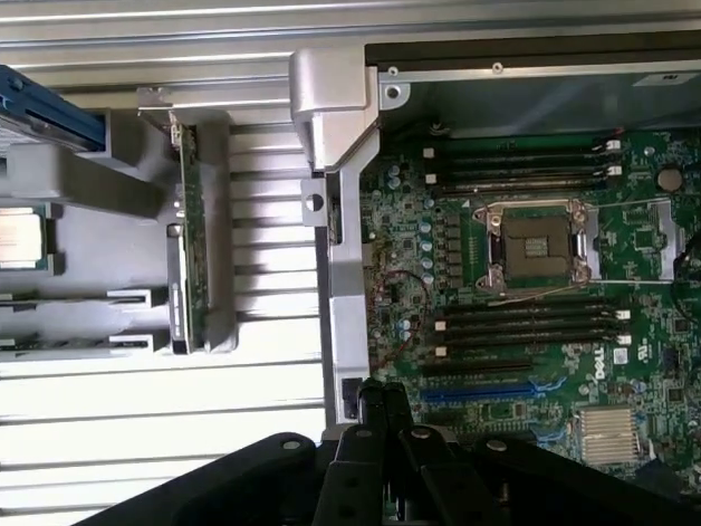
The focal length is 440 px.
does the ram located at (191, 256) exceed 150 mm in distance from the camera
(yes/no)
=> yes
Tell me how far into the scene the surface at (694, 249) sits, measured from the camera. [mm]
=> 361
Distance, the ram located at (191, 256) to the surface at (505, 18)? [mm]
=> 320
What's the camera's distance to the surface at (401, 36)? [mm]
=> 371
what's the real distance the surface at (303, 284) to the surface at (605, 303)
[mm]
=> 252
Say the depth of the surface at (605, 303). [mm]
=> 360
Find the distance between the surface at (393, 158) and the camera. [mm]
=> 360
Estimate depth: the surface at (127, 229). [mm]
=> 366
